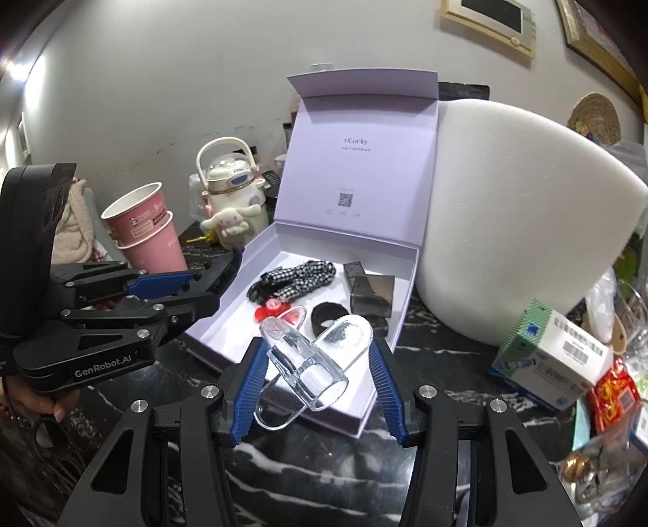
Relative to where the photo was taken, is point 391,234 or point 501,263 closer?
point 501,263

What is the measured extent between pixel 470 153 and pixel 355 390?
261 mm

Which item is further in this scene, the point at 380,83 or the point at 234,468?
the point at 380,83

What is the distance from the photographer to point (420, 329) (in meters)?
0.27

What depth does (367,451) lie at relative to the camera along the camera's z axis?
178mm

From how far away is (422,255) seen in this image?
0.969ft

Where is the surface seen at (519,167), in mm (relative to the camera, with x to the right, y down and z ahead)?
(162, -88, 138)

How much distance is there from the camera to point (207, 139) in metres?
0.55

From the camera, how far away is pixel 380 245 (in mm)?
320

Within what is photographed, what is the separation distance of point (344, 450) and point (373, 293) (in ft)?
0.51

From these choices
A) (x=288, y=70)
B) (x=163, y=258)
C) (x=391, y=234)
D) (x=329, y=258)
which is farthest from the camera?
(x=288, y=70)

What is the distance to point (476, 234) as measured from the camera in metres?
0.21

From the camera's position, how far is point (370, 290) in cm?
25.1

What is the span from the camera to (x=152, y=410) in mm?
61

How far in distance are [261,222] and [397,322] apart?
10.50 inches

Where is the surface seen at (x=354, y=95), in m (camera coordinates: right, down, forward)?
(0.055, -0.278, 0.308)

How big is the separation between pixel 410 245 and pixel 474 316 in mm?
120

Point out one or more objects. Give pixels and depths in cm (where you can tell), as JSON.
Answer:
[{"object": "dark marble counter", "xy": [304, 466], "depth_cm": 17.2}, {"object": "green-and-white carton", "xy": [555, 365]}]
